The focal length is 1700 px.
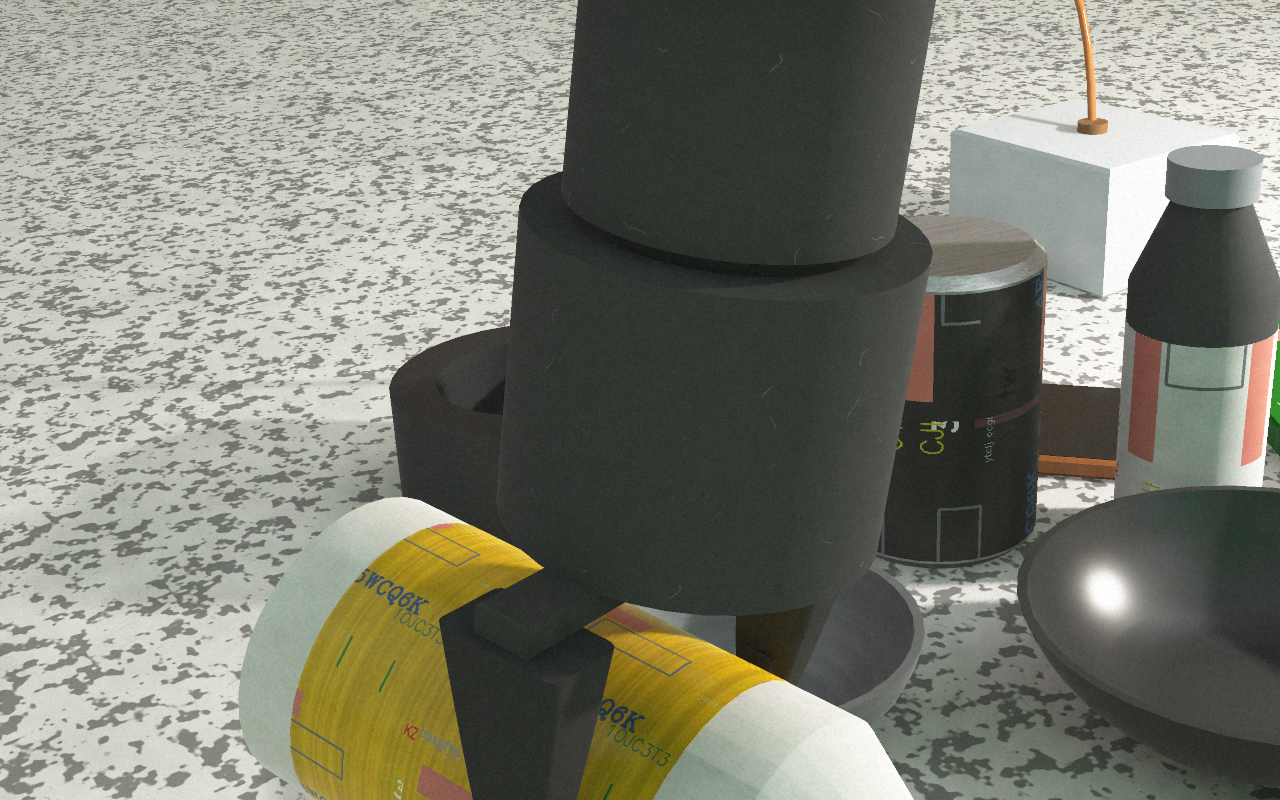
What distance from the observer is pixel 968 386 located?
573 millimetres

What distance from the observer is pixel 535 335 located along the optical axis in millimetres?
262

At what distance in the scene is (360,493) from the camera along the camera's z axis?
0.69 metres

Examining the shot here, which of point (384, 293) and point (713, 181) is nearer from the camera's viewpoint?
point (713, 181)

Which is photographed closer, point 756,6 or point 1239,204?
point 756,6

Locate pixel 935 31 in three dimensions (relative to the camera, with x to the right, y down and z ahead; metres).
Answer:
(0.247, -0.308, 1.424)

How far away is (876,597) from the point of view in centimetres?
53.6

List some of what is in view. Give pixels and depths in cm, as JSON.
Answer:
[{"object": "can", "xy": [970, 400], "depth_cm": 57.5}]

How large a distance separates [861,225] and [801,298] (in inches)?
0.64

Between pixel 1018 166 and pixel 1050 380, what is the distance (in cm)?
15.5

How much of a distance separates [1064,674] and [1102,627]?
0.07 m

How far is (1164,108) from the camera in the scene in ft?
3.81

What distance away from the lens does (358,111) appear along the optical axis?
1.28 m

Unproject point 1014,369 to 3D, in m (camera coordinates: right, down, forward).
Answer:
(0.127, -0.010, 0.578)

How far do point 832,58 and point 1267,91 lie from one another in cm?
105.0

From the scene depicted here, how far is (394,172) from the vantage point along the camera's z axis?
3.665 feet

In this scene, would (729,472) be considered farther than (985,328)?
No

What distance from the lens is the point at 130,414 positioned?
77.2 cm
